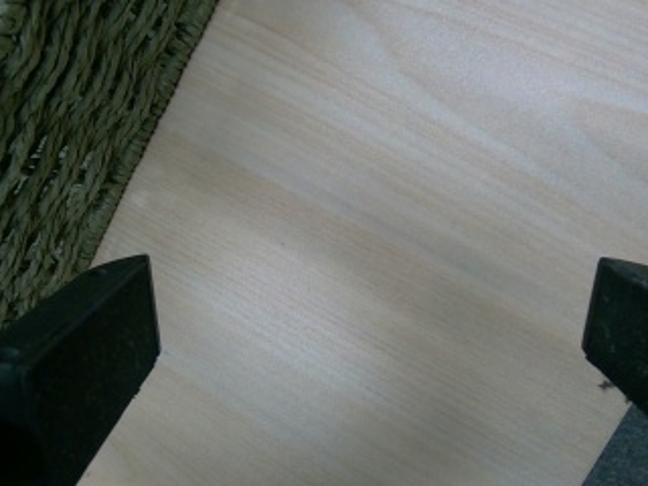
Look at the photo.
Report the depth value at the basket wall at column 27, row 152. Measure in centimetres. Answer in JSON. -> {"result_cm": 12}
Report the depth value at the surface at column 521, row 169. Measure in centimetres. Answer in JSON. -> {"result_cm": 14}
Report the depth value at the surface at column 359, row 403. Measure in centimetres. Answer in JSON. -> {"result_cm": 15}
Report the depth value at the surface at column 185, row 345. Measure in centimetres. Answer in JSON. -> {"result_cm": 17}
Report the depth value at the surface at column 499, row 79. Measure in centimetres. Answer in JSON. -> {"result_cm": 14}
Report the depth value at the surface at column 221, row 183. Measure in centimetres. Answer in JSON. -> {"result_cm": 16}
